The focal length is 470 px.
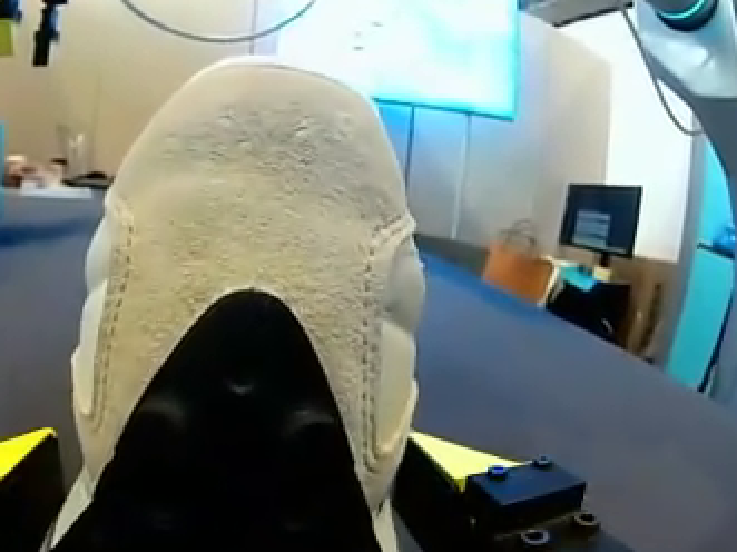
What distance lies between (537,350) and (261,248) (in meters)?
0.319

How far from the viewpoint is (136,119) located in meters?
2.033

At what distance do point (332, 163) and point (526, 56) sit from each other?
264.5 centimetres

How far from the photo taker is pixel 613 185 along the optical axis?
2260 millimetres

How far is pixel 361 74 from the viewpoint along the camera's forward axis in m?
1.865

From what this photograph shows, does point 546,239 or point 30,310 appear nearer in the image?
point 30,310

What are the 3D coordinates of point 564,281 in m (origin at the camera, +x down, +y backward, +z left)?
(0.034, -2.218, -0.992)

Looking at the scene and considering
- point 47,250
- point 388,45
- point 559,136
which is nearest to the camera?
point 47,250

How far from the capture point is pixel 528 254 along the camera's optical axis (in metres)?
1.811

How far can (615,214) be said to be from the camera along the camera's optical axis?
225.8 centimetres

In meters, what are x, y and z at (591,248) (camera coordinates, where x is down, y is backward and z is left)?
(-0.139, -2.459, -1.281)

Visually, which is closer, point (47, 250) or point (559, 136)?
point (47, 250)

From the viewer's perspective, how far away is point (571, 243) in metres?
2.609

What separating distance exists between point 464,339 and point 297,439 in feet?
0.963

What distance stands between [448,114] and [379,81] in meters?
0.477

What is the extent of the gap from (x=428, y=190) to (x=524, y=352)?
202.2 centimetres

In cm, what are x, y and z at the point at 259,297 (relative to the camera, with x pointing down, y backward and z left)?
(0.3, -6.6, 1.5)

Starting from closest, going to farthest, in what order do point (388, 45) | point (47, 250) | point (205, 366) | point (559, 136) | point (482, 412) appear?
1. point (205, 366)
2. point (482, 412)
3. point (47, 250)
4. point (388, 45)
5. point (559, 136)

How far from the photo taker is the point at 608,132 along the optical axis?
2771 mm

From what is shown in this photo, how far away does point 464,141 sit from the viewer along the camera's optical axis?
2.057 m

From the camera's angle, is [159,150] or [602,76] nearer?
[159,150]

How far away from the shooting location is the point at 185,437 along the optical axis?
2.29 inches

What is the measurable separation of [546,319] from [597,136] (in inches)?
109.80
